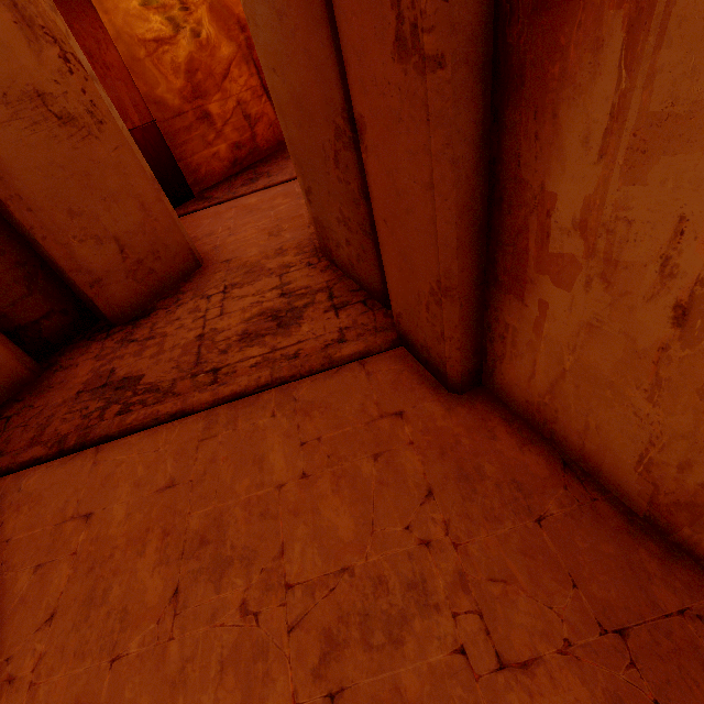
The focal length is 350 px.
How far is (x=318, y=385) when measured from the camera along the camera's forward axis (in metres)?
3.63

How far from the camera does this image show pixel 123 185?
5.12 meters

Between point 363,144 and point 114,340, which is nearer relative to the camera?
point 363,144

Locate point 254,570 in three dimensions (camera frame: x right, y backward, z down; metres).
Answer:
(-0.69, -2.49, 1.55)

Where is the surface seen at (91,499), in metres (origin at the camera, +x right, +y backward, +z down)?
(-2.41, -3.26, 1.37)

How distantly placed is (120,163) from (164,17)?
255 inches

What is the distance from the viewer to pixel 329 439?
3.13m

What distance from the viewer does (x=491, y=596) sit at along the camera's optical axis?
6.83ft

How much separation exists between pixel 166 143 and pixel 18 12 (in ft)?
17.6

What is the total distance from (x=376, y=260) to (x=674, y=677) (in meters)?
3.56

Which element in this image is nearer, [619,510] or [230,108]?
[619,510]

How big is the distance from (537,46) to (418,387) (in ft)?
8.07

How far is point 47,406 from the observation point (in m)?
4.46

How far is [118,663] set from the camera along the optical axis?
2.28 metres

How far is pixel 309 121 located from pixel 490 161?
245 cm

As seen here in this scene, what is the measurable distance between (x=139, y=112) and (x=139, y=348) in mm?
6892

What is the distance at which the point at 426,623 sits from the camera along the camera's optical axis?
6.77 ft

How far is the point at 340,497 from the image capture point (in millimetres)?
2727

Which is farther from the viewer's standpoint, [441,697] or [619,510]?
[619,510]

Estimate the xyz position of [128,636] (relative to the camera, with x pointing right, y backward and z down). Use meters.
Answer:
(-1.51, -2.38, 1.92)

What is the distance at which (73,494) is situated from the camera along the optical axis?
3357mm

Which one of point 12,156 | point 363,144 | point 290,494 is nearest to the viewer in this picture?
point 363,144

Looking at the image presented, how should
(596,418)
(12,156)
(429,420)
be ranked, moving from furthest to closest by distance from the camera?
(12,156) > (429,420) > (596,418)
